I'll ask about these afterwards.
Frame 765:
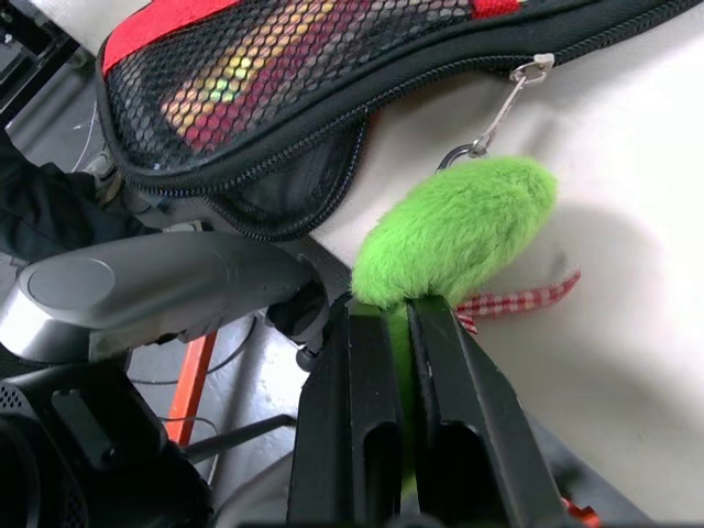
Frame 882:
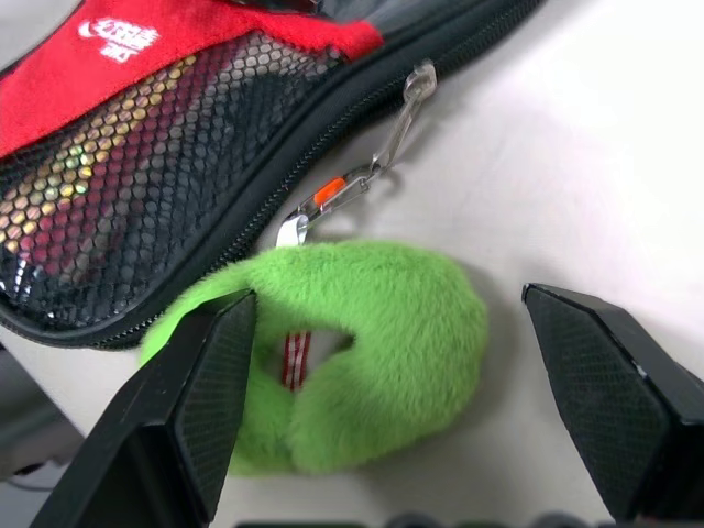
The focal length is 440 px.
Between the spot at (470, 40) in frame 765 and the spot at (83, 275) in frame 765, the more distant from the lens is the spot at (83, 275) in frame 765.
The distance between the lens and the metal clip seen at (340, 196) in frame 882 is 12.6 centimetres.
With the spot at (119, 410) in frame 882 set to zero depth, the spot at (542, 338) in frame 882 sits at 3.0 centimetres.
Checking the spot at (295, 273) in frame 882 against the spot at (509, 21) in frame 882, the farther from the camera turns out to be the spot at (509, 21) in frame 882.
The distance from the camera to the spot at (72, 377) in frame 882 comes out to 13.2 centimetres.
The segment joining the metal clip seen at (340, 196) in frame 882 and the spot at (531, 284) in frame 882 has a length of 5.7 centimetres.
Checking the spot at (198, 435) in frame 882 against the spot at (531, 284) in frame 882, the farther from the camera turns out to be the spot at (531, 284) in frame 882.
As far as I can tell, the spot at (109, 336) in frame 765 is 29.9 centimetres from the camera.
